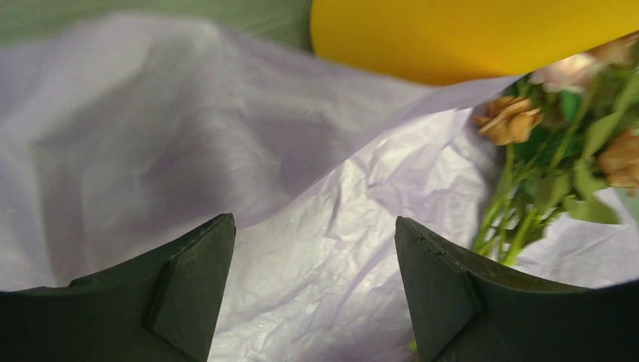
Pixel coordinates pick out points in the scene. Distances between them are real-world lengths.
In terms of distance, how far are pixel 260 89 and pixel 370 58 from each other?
0.251 ft

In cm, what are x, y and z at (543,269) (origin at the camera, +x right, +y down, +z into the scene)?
(22.9, 9.0, 33.0)

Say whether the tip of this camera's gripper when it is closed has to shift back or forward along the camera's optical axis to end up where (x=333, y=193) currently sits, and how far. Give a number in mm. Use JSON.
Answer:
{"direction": "forward", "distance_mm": 90}

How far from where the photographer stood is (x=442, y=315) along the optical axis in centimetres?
9.4

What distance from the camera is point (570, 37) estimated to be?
129 millimetres

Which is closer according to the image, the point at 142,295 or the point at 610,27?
the point at 142,295

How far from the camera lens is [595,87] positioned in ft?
0.84

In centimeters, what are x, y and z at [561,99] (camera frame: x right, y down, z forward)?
(20.1, -6.8, 26.7)

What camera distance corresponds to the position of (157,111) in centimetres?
19.5

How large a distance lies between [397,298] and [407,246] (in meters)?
0.15

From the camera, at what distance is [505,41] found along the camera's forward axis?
0.14 meters

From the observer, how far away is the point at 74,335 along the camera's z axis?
5.5 centimetres

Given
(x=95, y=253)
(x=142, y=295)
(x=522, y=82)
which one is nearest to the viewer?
(x=142, y=295)

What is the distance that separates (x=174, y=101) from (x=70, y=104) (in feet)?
0.17

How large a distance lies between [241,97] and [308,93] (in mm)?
48

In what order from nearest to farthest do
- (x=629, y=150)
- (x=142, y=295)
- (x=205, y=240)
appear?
(x=142, y=295) → (x=205, y=240) → (x=629, y=150)

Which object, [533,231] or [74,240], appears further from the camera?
[533,231]

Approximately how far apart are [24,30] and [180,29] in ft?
0.25

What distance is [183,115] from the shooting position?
0.20m

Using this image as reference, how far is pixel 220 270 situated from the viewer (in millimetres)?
129

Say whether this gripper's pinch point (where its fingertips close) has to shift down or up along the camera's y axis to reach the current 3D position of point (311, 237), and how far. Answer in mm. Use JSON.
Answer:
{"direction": "down", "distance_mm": 22}

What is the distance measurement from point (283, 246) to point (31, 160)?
0.492ft

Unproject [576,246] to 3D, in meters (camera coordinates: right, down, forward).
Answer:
(0.282, 0.071, 0.353)

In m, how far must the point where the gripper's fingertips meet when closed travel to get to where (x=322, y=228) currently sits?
0.09

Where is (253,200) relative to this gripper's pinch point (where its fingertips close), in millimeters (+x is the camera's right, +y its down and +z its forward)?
(-41, -5, 67)

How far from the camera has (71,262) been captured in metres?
0.18
